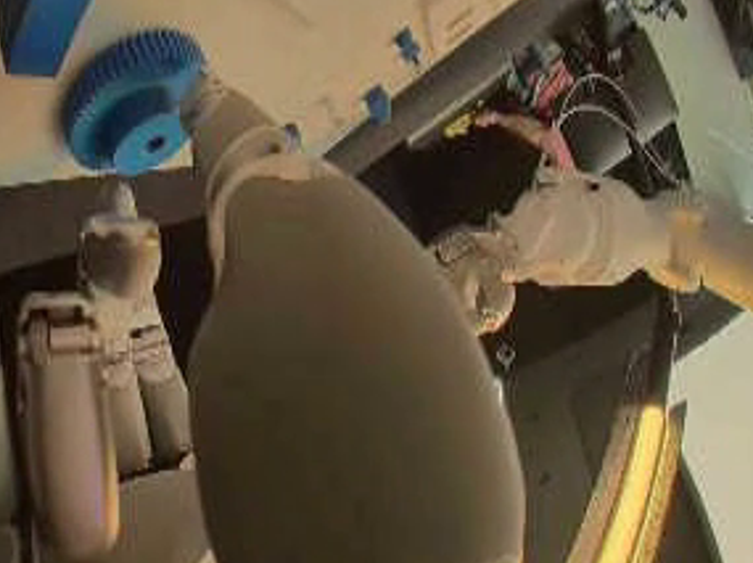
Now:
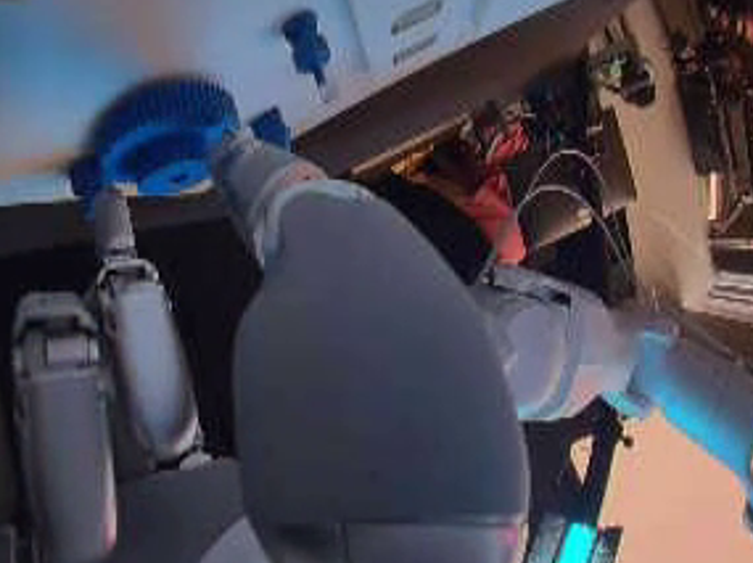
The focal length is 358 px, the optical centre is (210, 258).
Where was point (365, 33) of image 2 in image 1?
[434, 36]
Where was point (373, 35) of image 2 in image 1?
[438, 36]
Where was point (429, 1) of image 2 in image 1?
[465, 11]
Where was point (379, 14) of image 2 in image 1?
[440, 25]
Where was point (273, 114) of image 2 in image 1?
[378, 91]
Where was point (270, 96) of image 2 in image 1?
[378, 80]
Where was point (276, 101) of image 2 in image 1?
[380, 83]
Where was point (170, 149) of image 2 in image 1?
moved
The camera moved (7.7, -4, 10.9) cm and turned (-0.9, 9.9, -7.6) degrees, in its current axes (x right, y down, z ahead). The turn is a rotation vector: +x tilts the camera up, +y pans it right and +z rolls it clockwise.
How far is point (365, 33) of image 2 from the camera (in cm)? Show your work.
In image 1: (434, 36)
Lens distortion: too large to triangulate
Depth by eye ≈ 12.7 cm
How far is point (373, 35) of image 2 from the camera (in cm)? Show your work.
In image 1: (438, 36)
Lens distortion: too large to triangulate
Depth by eye ≈ 13.0 cm
